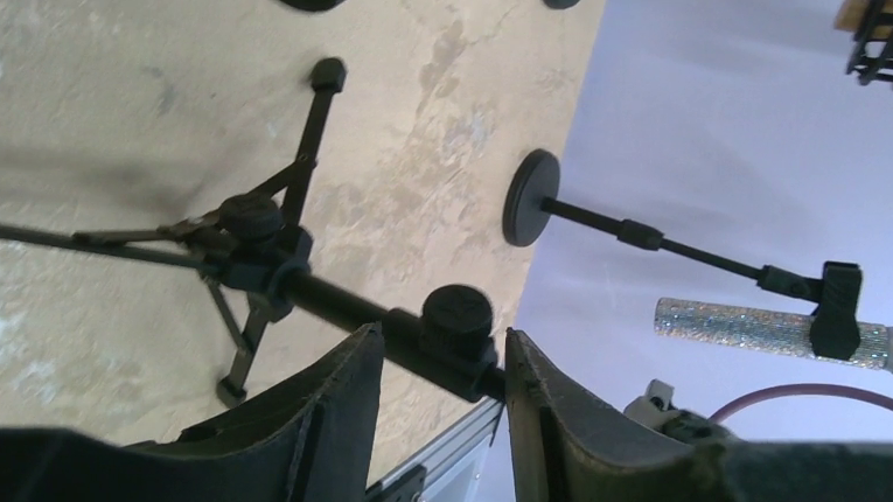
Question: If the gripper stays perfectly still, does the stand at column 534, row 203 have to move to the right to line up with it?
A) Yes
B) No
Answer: B)

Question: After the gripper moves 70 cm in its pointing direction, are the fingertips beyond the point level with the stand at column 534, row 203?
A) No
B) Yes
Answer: B)

